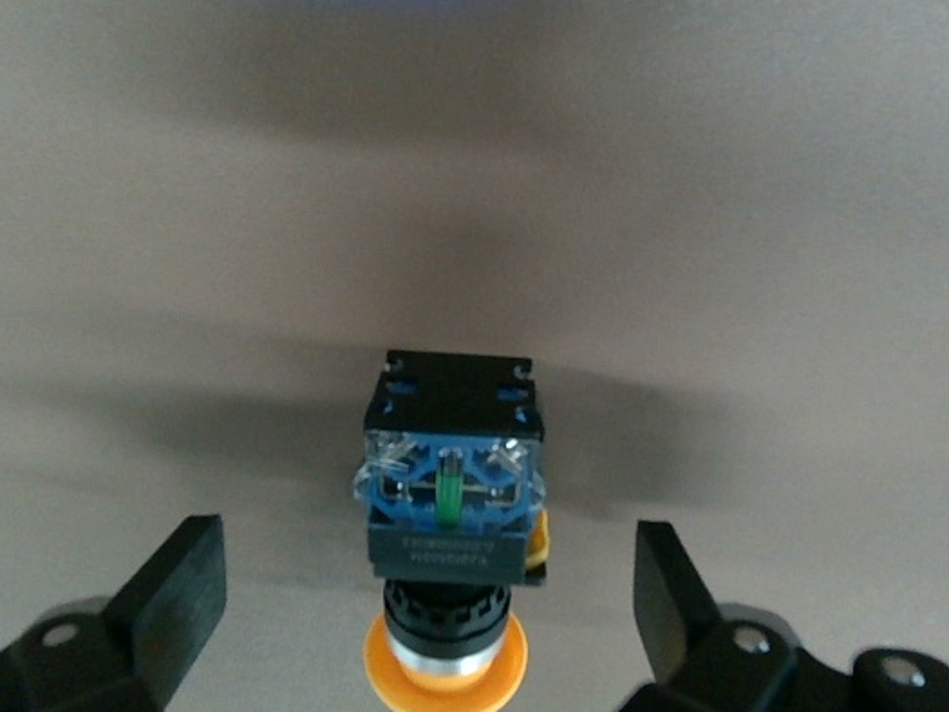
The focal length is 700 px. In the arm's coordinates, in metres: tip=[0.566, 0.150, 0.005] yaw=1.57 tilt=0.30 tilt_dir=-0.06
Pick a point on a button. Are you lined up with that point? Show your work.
Button: pixel (445, 539)
Where the gripper would land: (435, 535)
Gap right in the image ≈ 0.004 m
Gap up in the image ≈ 0.016 m
Image right, in the arm's axes = (cos(yaw), sin(yaw)) = (cos(1.57), sin(1.57)) = (0.001, 1.000)
Image up, in the arm's axes = (-sin(yaw), cos(yaw)) = (-1.000, 0.001)
Move = gap right * image right + gap up * image up = 0.004 * (0.001, 1.000) + 0.016 * (-1.000, 0.001) = (-0.016, 0.004) m
Goal = tip + move = (0.566, 0.150) + (-0.016, 0.004) = (0.550, 0.154) m
Length of the move = sqrt((-0.016)^2 + 0.004^2) = 0.016 m
Lined up (within 0.02 m)? 0.016 < 0.02, so yes
